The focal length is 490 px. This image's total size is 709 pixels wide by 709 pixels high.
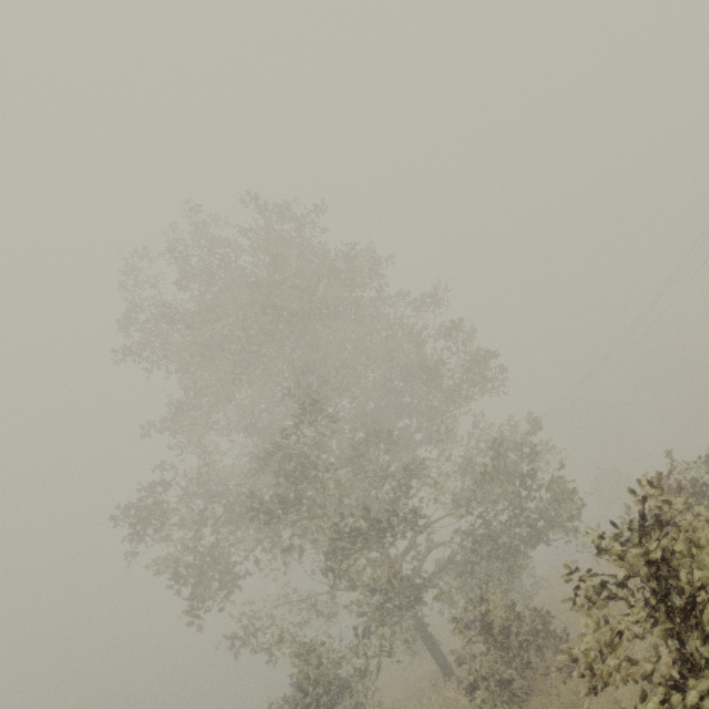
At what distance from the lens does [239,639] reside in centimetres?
1783

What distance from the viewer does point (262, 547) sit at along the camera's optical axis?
1899cm

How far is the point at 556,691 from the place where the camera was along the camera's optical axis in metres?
9.40

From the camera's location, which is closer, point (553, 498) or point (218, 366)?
point (553, 498)

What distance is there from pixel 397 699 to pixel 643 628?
16.0m

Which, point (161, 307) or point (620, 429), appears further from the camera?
point (620, 429)

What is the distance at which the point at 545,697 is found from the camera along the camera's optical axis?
10499 mm

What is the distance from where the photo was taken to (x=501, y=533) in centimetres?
1519

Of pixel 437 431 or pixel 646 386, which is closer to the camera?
pixel 437 431

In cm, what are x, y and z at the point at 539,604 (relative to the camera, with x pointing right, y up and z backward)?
(752, -1015, -1941)

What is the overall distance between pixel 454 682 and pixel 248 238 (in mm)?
16743

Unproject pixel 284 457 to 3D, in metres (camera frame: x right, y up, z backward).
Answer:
(-2.15, -3.17, -15.06)

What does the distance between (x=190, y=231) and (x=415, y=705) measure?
1837 centimetres

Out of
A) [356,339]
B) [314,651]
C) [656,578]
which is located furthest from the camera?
[356,339]

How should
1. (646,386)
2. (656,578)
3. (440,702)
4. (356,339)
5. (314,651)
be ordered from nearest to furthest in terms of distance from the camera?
(656,578), (314,651), (440,702), (356,339), (646,386)

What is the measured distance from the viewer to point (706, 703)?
3.83 metres

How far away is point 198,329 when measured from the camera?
1614 cm
